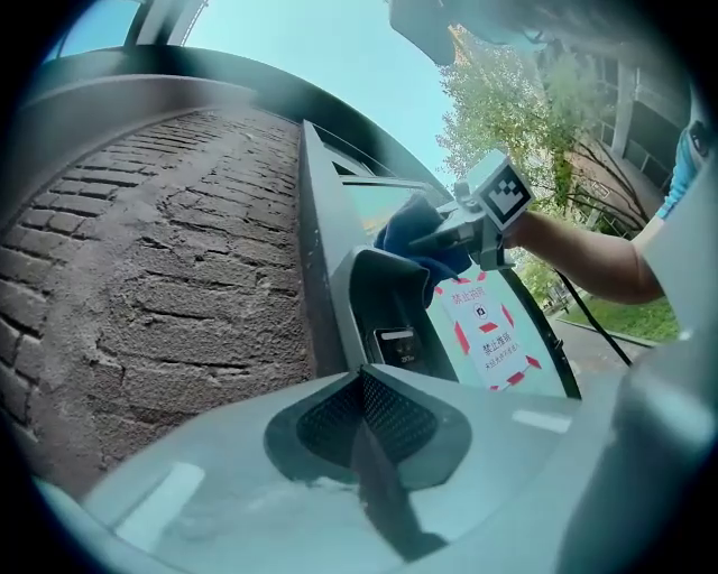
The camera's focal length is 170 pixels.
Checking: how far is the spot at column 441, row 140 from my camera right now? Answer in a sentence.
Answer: It's roughly 261.2 centimeters from the lens.
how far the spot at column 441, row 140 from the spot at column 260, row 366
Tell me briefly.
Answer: Just about 419.5 centimeters.
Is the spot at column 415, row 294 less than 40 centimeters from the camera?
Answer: Yes.
